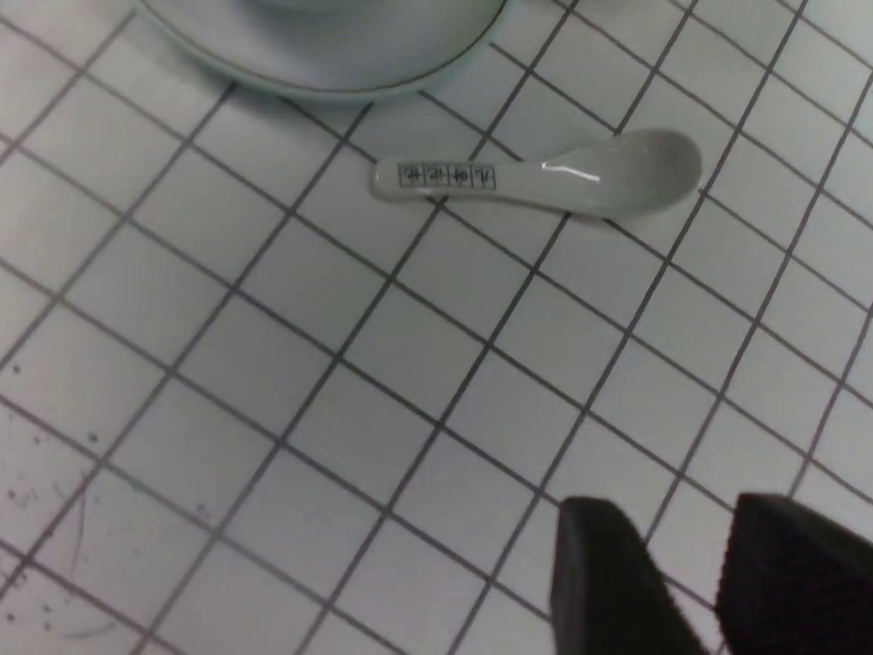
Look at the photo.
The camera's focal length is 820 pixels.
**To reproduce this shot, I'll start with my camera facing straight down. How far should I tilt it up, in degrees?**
about 22°

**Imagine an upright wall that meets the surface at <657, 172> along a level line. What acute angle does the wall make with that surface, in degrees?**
about 61°

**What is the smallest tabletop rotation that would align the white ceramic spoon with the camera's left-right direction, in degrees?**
about 3°

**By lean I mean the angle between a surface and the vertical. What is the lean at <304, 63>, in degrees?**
about 74°

